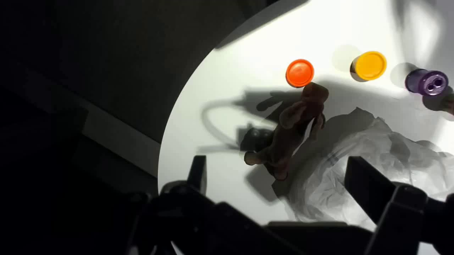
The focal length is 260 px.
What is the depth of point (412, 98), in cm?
51.2
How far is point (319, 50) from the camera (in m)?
0.522
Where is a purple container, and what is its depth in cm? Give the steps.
Location: (426, 82)
Opposite edges: (425, 95), (428, 70)
Apparent size = √((428 − 425)² + (95 − 70)²) = 25 px
True size ≈ 4.4 cm
Depth = focal length × true size / apparent size = 260 × 4.4 / 25 = 45.8 cm
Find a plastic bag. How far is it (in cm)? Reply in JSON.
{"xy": [413, 165], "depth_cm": 50.6}
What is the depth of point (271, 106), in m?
0.575
